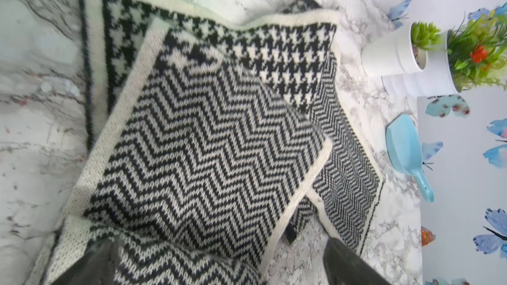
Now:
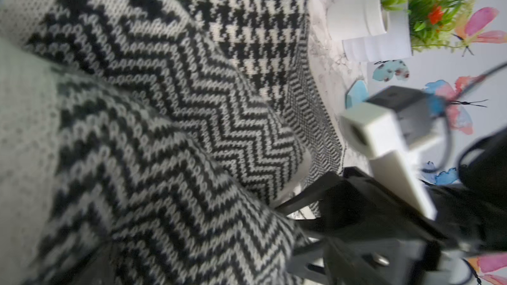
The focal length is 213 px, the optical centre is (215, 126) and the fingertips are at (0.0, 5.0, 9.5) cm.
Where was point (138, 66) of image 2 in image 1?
[195, 93]
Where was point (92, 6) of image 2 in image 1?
[169, 65]
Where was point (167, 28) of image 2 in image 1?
[209, 68]
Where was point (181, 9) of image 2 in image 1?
[220, 55]
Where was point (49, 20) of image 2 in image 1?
[150, 77]
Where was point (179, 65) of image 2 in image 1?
[219, 88]
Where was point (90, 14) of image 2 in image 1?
[168, 69]
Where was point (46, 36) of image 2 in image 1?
[149, 85]
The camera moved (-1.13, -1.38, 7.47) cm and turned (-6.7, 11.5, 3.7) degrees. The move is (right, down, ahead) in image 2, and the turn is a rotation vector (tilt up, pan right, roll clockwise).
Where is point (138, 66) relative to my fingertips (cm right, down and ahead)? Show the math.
Same point in image 1: (195, 93)
Lens distortion: small
With the camera's turn undone = (195, 93) rotated by (6.7, -11.5, -3.7) degrees = (146, 68)
Parallax in x = 146 - 138 = 8 px, too small to triangulate
Estimated depth ~ 13.1 cm
Right of the camera ~ -4.7 cm
Down from the camera ~ -3.4 cm
From the fingertips = (right, down, depth) - fingertips = (-4.7, -3.4, 13.1) - (0.0, 5.0, 9.5) = (-4.7, -8.4, 3.6) cm
Between the fingers? no
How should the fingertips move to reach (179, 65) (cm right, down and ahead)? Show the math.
Same point in image 1: (219, 88)
Lens distortion: small
With the camera's turn undone = (219, 88) rotated by (6.7, -11.5, -3.7) degrees = (172, 62)
Parallax in x = 172 - 179 = -7 px, too small to triangulate
Estimated depth ~ 14.2 cm
Right of the camera ~ -2.4 cm
Down from the camera ~ -3.8 cm
From the fingertips = (right, down, depth) - fingertips = (-2.4, -3.8, 14.2) - (0.0, 5.0, 9.5) = (-2.4, -8.8, 4.7) cm
Between the fingers? no
